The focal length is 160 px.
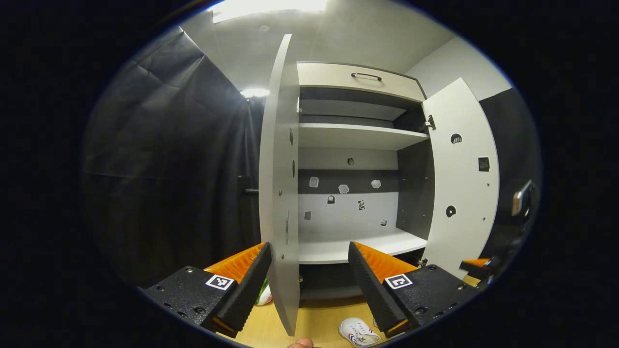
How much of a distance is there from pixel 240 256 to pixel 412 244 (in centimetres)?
55.3

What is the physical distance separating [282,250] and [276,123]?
0.186 meters

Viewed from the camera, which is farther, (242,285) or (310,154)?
(310,154)

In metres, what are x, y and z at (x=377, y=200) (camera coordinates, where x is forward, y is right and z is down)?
(0.649, 0.308, 0.124)

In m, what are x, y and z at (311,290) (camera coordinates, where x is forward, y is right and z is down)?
(0.421, 0.007, 0.474)

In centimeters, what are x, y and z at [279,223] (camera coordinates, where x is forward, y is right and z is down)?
(18.4, -3.8, 6.7)

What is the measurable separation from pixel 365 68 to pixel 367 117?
0.891ft

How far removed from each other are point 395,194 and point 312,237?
439mm

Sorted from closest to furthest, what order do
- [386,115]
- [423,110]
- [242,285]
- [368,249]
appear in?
[242,285] → [368,249] → [423,110] → [386,115]

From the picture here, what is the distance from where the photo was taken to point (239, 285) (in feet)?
0.233

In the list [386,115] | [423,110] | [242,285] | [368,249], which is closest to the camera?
[242,285]

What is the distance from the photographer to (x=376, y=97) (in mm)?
456

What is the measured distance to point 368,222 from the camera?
642mm

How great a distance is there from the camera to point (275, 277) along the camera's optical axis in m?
0.152

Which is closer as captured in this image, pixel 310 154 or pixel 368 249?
pixel 368 249

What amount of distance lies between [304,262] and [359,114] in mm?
688

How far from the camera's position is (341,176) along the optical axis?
2.163 ft

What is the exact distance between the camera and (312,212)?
0.650m

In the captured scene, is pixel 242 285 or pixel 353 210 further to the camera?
pixel 353 210

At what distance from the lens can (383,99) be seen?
1.525ft

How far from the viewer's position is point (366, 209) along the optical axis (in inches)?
25.46

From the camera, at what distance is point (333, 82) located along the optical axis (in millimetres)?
424

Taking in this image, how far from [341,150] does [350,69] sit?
396mm
